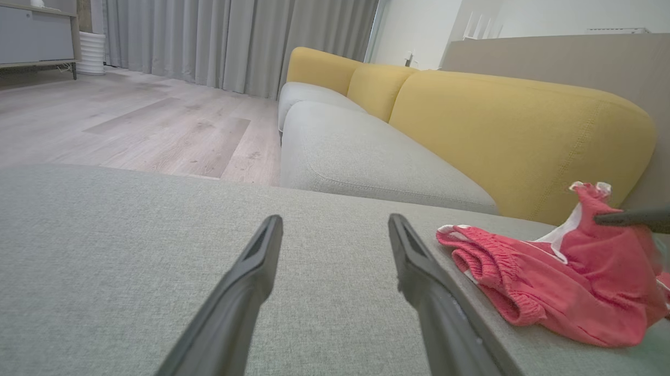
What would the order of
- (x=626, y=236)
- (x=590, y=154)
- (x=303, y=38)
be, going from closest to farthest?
(x=626, y=236) → (x=590, y=154) → (x=303, y=38)

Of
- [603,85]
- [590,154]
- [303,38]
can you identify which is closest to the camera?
[590,154]

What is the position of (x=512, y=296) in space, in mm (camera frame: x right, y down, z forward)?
(154, 94, 224)

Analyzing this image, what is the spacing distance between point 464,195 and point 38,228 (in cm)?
75.1

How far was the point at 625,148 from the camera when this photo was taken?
2.054ft

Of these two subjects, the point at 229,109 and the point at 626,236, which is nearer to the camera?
the point at 626,236

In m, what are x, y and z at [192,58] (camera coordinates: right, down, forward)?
(-1.668, -1.523, 3.145)

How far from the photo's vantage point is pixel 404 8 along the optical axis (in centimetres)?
248.6

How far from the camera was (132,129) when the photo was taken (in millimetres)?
1445

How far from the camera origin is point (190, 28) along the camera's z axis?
9.898ft

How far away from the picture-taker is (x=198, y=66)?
3.178 m

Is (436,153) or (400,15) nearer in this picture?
(436,153)

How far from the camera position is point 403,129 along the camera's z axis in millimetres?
1458

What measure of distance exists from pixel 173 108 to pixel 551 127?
2.284 meters

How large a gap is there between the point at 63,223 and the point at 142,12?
3.770 meters

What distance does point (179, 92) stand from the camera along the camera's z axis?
8.476 feet

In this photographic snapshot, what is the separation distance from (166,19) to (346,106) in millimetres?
2694

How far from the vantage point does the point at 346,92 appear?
2.713 metres

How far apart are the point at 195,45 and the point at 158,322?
3724 millimetres

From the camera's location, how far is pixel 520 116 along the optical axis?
768mm

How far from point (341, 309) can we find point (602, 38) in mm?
1247

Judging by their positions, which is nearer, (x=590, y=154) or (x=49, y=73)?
(x=590, y=154)

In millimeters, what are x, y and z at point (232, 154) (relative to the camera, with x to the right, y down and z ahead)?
(-561, -184, 1465)
